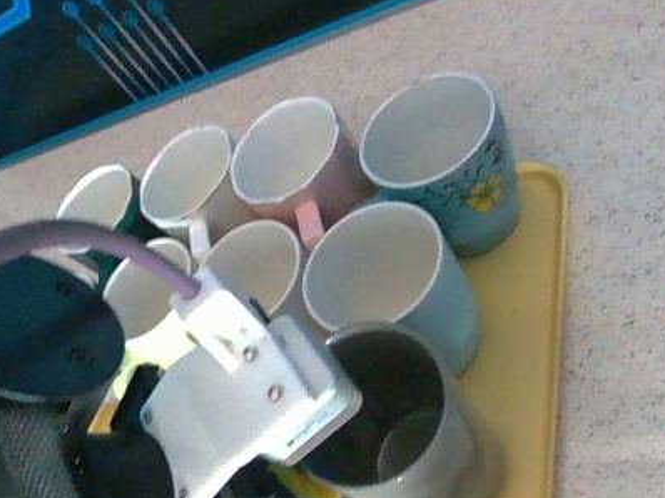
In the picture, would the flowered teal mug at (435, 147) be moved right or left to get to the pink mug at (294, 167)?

Left

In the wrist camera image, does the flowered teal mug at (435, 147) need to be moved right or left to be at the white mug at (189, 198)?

Left

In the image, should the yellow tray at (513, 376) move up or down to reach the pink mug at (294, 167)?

Up

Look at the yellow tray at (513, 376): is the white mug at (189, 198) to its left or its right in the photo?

Left

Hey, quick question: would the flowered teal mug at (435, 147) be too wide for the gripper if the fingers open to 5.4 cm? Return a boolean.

True

